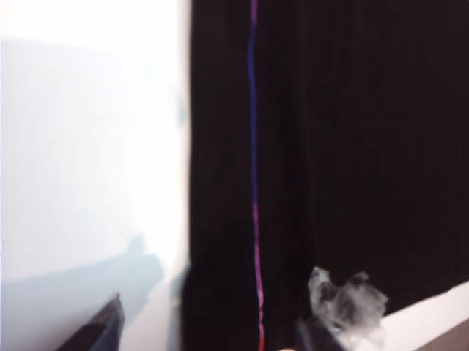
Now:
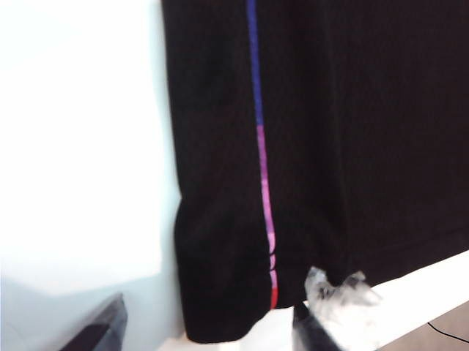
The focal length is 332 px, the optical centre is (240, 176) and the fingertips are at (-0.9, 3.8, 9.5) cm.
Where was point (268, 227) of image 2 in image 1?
[258, 286]
